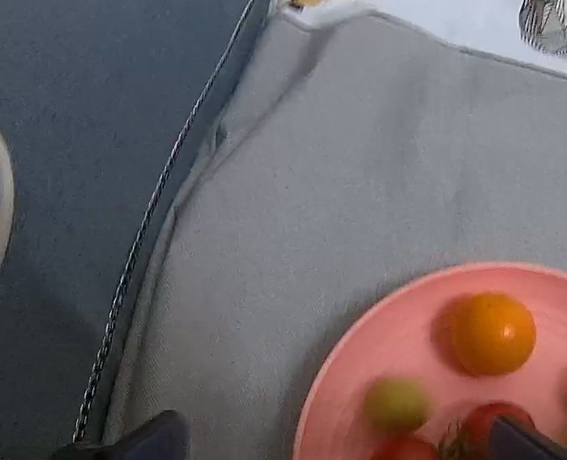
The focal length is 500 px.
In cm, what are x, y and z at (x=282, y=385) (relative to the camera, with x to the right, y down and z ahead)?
(-0.1, 6.7, 21.0)

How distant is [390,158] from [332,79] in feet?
0.250

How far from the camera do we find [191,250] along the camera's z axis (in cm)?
24.2

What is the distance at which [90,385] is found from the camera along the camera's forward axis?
7.53 inches

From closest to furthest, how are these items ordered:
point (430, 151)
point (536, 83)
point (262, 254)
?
point (262, 254) → point (430, 151) → point (536, 83)

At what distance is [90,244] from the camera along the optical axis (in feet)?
0.627

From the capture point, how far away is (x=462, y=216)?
273mm

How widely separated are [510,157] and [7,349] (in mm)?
295

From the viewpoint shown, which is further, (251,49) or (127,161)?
(251,49)

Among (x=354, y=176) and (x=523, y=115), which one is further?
(x=523, y=115)

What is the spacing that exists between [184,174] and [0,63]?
5.23 inches

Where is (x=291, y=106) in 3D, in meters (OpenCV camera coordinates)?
(0.004, -0.078, 0.312)

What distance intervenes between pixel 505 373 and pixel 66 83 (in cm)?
22.3

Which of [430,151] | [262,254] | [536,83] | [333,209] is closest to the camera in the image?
[262,254]

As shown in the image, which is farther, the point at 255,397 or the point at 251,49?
the point at 251,49

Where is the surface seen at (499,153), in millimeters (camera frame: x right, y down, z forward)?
(137, -53, 300)

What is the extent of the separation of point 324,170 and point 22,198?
17.3cm

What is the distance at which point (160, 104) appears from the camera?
0.244m

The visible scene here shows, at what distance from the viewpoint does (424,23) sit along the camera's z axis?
0.382 metres

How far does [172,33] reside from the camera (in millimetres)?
250

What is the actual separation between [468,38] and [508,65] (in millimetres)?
42

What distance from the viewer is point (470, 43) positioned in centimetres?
37.0

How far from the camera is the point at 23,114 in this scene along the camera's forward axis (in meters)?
0.158
